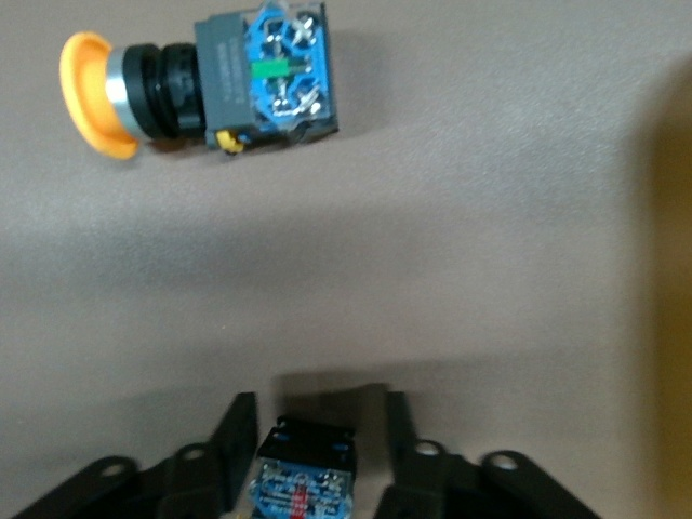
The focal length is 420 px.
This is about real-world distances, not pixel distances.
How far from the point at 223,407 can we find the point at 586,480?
0.145 metres

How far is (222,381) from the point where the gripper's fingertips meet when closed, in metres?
0.042

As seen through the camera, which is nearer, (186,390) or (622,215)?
(622,215)

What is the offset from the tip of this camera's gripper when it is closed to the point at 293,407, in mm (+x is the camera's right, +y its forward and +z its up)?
(-11, 4, 1)

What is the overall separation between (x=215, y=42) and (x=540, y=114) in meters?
0.108

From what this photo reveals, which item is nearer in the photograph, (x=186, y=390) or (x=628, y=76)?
(x=628, y=76)

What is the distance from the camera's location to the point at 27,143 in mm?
162

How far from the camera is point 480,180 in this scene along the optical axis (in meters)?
0.149

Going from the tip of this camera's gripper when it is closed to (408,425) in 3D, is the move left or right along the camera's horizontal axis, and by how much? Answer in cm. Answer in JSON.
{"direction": "right", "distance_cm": 3.0}

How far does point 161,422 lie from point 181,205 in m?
0.091

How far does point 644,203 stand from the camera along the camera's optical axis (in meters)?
0.143

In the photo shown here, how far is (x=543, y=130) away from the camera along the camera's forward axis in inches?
5.69

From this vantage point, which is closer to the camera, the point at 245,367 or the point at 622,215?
the point at 622,215

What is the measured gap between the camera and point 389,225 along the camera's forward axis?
0.506ft

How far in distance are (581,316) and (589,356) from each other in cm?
1.6

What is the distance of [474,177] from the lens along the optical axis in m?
0.149

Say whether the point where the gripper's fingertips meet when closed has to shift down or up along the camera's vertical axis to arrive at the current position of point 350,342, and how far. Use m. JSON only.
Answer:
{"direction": "up", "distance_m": 0.028}

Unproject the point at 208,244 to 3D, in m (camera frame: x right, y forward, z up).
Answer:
(-0.054, 0.161, 0.006)

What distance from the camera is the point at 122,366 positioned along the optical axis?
0.564 feet

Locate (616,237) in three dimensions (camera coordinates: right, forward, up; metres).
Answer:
(0.094, 0.146, 0.008)

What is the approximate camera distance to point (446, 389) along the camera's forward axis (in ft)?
0.528

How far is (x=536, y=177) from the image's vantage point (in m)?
0.147

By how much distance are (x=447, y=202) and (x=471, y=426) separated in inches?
3.43

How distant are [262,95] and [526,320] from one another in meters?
0.120

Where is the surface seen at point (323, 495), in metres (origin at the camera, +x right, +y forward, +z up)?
(-0.008, 0.143, -0.080)
